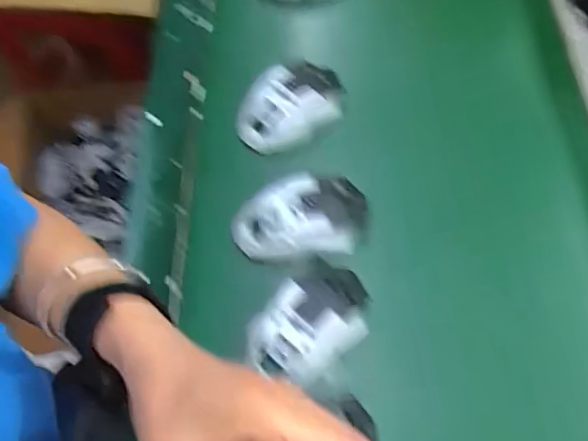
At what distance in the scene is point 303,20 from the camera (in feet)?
2.107

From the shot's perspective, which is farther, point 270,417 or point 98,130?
point 98,130

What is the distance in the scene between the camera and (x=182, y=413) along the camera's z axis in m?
0.233

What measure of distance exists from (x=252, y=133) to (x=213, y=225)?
31.9 cm

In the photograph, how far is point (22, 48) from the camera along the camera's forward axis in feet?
3.883

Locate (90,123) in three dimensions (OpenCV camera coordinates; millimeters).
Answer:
(-398, -188, 1049)

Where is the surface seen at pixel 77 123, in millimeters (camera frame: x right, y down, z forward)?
(-416, -187, 1033)

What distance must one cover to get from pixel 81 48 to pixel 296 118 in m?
0.840

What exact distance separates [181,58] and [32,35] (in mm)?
742

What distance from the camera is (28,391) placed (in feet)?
1.064

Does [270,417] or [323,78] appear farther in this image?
[323,78]

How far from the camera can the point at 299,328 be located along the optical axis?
403 mm

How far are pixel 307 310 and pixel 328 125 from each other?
0.661ft

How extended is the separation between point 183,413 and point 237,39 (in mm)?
509

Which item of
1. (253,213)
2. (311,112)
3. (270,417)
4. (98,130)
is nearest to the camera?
(270,417)

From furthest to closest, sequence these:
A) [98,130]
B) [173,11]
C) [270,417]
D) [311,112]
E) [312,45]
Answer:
[98,130]
[312,45]
[173,11]
[311,112]
[270,417]

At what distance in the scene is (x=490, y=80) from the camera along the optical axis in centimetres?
80.0

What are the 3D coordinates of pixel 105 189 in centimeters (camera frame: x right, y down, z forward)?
(-32.4, -5.3, 92.2)

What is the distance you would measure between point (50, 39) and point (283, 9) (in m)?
0.766

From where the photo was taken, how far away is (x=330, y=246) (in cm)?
45.2

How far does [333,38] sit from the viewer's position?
0.653 m

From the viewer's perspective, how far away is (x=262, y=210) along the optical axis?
1.496 ft

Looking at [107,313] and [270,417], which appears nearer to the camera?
[270,417]
